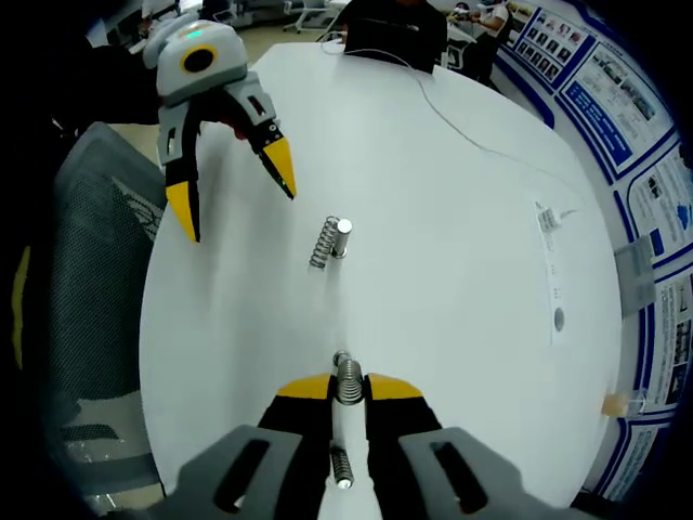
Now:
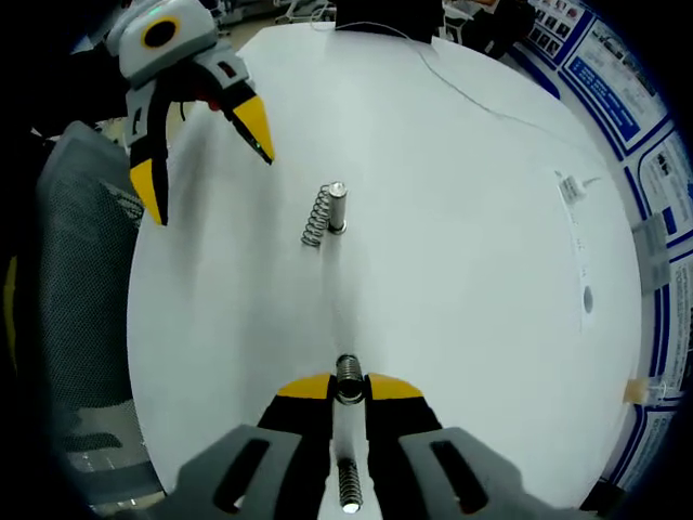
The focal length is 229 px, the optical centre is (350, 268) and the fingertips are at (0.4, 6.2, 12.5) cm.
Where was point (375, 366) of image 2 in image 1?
[369, 367]
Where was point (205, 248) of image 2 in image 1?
[221, 261]
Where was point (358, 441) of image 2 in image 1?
[358, 441]
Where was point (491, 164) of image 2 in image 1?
[474, 198]
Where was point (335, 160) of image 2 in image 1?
[339, 186]
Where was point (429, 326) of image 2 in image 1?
[413, 336]
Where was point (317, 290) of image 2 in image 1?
[321, 304]
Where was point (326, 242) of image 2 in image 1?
[329, 264]
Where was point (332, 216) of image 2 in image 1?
[336, 244]
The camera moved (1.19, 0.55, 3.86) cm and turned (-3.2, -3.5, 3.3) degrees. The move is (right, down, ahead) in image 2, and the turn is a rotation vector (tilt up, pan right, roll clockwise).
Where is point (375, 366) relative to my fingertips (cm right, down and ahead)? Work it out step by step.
In image 1: (369, 367)
Lens distortion: too large to triangulate
Depth by eye ≈ 16.0 cm
Right of the camera ≈ 1.8 cm
Down from the camera ≈ 7.4 cm
From the fingertips = (right, down, depth) - fingertips = (1.8, 7.4, 16.0) - (0.4, 6.2, 12.5) = (1.4, 1.2, 3.5) cm
Between the fingers? no
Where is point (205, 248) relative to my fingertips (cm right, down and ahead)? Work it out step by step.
In image 1: (221, 261)
Lens distortion: too large to triangulate
Depth by eye ≈ 17.1 cm
Right of the camera ≈ -12.7 cm
Down from the camera ≈ -1.7 cm
From the fingertips = (right, down, depth) - fingertips = (-12.7, -1.7, 17.1) - (0.4, 6.2, 12.5) = (-13.1, -7.9, 4.6) cm
Between the fingers? no
